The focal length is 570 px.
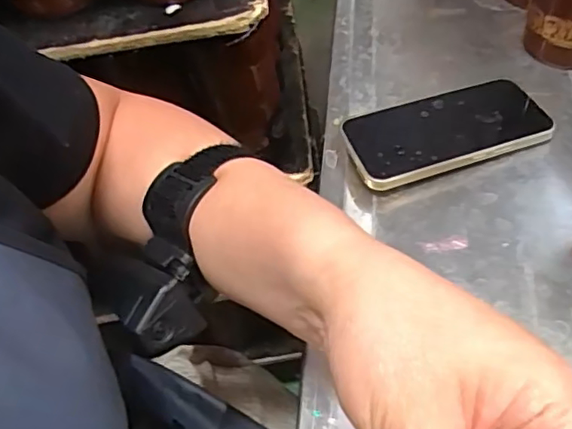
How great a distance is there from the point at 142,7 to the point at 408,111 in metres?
0.241

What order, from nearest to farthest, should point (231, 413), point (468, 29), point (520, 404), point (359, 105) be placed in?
point (520, 404) → point (231, 413) → point (359, 105) → point (468, 29)

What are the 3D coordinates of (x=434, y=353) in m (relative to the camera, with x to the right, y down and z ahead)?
(0.047, 0.043, 0.177)

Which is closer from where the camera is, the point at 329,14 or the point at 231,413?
the point at 231,413

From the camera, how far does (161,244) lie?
308 mm

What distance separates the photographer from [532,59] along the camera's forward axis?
48.0 centimetres

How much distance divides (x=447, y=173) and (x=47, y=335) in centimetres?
28.2

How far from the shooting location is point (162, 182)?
299mm

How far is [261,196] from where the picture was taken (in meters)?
0.260

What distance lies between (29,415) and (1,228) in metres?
0.068

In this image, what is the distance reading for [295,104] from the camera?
0.676 meters

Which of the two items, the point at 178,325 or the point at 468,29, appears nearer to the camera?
the point at 178,325

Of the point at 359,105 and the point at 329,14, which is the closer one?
the point at 359,105

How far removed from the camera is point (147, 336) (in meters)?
0.278

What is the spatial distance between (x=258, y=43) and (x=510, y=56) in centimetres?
23.7

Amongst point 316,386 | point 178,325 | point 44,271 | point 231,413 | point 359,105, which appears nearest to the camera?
point 44,271

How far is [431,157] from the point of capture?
39.8cm

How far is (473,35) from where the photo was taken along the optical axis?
517 millimetres

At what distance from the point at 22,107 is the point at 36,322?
9.5cm

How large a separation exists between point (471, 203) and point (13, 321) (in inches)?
11.28

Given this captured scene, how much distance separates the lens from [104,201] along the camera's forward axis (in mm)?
337

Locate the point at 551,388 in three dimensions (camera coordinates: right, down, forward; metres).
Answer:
(0.081, 0.053, 0.168)

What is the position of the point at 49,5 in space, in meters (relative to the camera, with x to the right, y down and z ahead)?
(-0.191, -0.172, 0.485)
